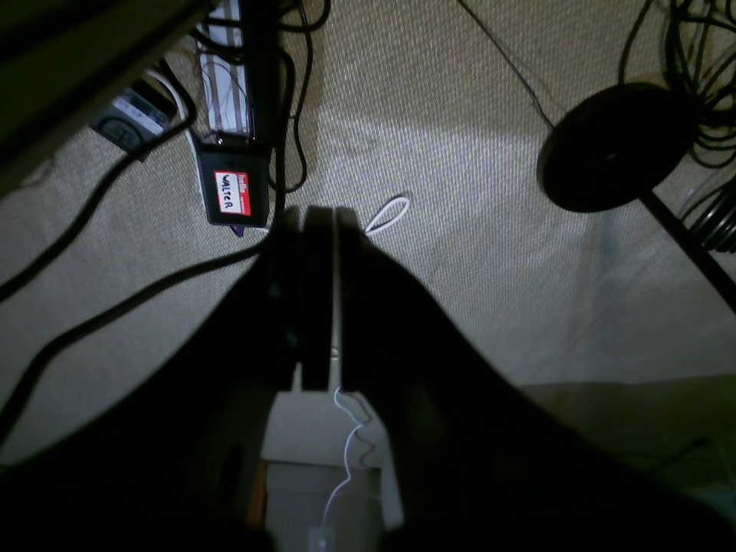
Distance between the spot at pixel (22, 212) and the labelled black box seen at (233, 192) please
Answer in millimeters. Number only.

406

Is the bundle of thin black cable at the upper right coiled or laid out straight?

The bundle of cable is loosely coiled.

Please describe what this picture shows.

A dimly lit, pale woven surface holds black cables, a small black device with a red and white name sticker, and a round black disc attached to a rod, with the dark shape of a gripper in the foreground.

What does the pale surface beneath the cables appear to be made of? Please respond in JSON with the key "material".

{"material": "woven fabric"}

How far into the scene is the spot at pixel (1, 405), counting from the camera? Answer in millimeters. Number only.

1075

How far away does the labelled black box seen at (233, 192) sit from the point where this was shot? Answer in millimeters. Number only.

623

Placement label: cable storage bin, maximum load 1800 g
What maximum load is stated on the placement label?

1800 g

